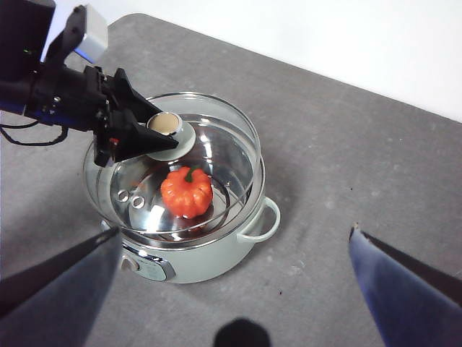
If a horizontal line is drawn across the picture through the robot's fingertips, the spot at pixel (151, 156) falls above it.
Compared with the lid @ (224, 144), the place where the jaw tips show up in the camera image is lower.
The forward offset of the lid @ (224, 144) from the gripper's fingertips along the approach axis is 391 millimeters.
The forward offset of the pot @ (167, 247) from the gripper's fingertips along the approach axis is 223 millimeters.
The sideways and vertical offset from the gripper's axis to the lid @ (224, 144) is 19 millimeters left and 75 millimeters down.
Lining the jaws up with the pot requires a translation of 84 millimeters left and 157 millimeters down.
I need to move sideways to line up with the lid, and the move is 19 millimeters left.
